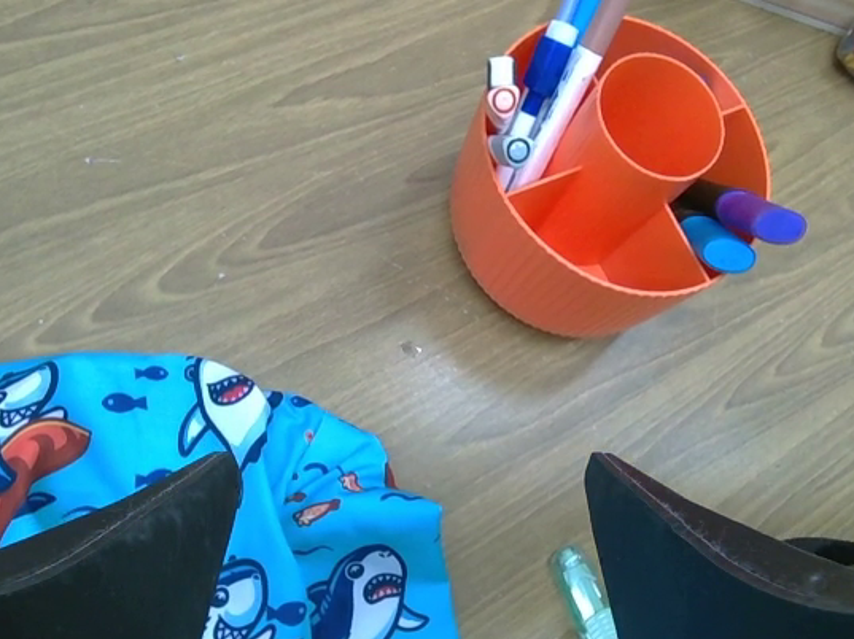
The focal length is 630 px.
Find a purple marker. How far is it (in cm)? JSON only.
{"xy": [741, 210], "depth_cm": 27.5}
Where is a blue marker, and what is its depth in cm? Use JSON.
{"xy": [716, 247], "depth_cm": 27.7}
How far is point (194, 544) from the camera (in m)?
0.12
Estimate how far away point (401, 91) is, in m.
0.38
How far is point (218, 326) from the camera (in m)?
0.33
